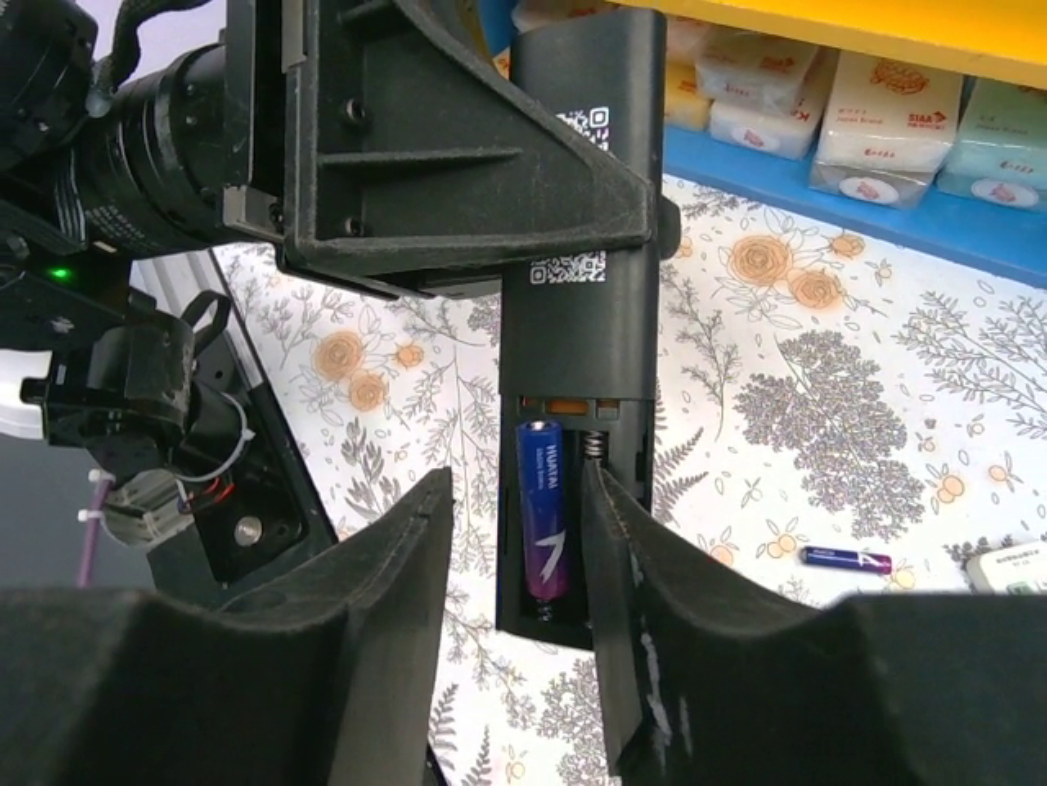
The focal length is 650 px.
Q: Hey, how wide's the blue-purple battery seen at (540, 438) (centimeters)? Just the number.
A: 1.0
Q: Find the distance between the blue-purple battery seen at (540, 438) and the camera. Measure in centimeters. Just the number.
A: 15.2
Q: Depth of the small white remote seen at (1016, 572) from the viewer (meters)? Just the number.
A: 0.314
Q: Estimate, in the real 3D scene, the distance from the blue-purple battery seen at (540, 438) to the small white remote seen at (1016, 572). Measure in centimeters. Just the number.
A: 29.9
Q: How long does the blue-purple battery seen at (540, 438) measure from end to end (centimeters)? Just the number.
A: 4.3
